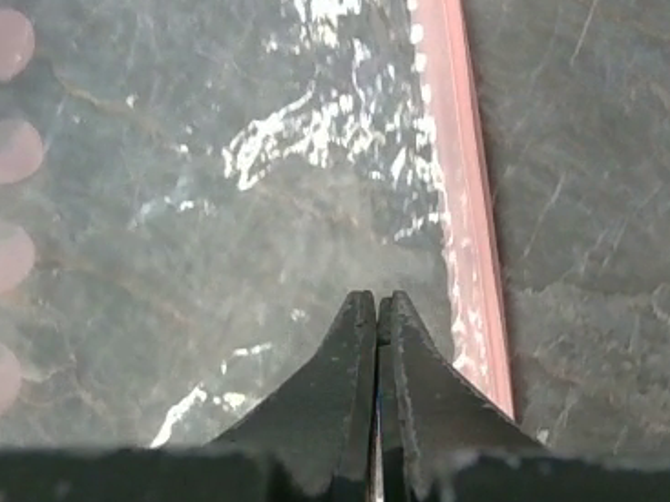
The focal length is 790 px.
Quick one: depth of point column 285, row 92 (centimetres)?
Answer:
I'd say 25 centimetres.
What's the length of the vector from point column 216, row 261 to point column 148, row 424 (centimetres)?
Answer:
6 centimetres
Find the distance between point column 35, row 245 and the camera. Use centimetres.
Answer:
Close to 27 centimetres.
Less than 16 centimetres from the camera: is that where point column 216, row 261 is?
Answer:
No
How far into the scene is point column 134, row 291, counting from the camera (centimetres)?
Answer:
Maybe 26 centimetres.
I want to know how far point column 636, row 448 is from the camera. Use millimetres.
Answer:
Point column 636, row 448 sits about 218 millimetres away.
